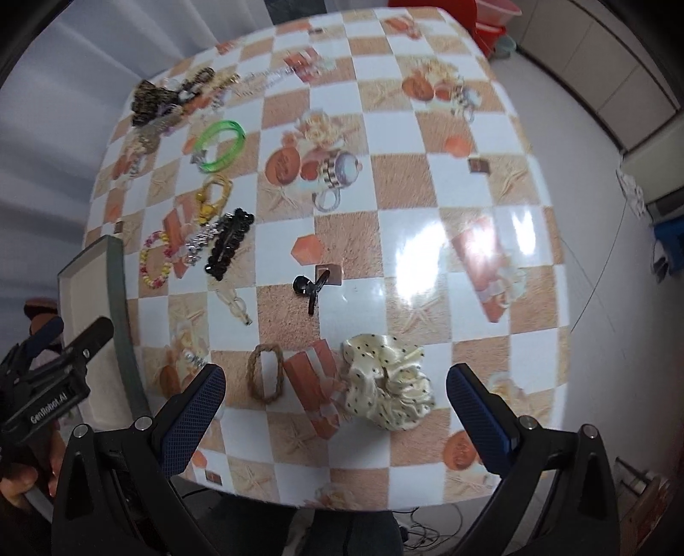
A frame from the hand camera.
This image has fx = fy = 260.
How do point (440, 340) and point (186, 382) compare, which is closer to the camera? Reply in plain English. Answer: Going with point (440, 340).
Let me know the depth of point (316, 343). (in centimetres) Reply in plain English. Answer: The depth is 25.1 cm.
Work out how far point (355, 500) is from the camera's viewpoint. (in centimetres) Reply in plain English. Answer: Approximately 22.9 cm.
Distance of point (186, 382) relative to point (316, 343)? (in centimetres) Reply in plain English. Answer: Roughly 17.5 cm in a straight line.
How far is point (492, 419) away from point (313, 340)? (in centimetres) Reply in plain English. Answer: About 19.7 cm.
